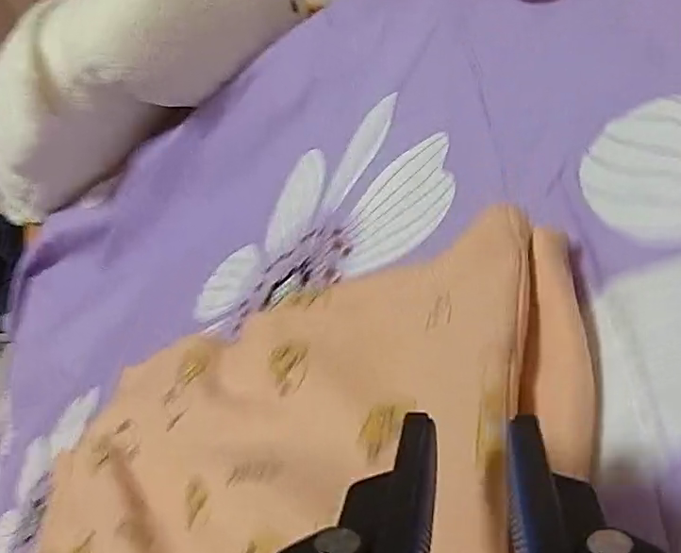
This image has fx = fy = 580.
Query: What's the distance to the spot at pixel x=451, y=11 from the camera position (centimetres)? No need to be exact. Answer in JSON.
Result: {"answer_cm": 34}
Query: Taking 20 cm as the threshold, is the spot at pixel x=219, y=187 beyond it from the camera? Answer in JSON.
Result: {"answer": true}
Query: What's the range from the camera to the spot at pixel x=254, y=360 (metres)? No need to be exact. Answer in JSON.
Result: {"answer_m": 0.27}
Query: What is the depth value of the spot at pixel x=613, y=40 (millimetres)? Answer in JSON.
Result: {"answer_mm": 245}
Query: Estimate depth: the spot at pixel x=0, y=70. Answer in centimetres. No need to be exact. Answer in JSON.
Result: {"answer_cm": 52}
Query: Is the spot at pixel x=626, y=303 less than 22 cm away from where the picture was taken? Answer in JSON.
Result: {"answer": true}
